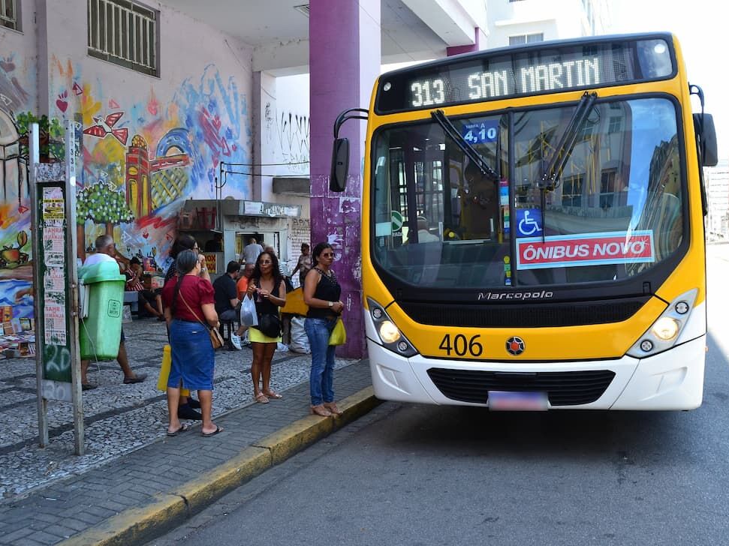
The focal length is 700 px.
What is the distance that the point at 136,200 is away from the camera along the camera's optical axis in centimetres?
1418

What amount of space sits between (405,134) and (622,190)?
188 cm

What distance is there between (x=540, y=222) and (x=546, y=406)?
140 cm

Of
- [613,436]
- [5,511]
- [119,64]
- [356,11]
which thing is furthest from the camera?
[119,64]

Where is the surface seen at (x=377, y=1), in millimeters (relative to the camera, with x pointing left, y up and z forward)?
(-200, 4235, 10865)

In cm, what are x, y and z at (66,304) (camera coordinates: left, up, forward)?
(224, -24, 528)

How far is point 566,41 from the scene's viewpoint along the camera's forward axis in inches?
221

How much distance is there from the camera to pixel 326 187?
9.97m

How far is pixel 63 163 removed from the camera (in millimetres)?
5110

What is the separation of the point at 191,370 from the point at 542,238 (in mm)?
3085

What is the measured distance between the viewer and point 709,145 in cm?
553

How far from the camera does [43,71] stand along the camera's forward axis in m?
11.9

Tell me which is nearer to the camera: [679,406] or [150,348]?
[679,406]

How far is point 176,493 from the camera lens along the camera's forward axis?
4.65 metres

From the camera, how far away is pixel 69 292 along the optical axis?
5.24m

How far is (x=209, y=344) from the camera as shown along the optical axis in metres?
5.99

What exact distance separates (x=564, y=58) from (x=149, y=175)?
35.6 feet

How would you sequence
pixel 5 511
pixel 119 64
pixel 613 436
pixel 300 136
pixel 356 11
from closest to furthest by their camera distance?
pixel 5 511, pixel 613 436, pixel 356 11, pixel 119 64, pixel 300 136

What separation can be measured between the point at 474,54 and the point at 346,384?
4.16 m

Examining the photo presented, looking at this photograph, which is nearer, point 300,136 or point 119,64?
point 119,64

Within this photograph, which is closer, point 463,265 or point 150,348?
point 463,265

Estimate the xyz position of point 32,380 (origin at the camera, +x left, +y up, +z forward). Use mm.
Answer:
(3948, -1282, 8384)

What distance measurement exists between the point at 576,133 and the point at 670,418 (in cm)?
311
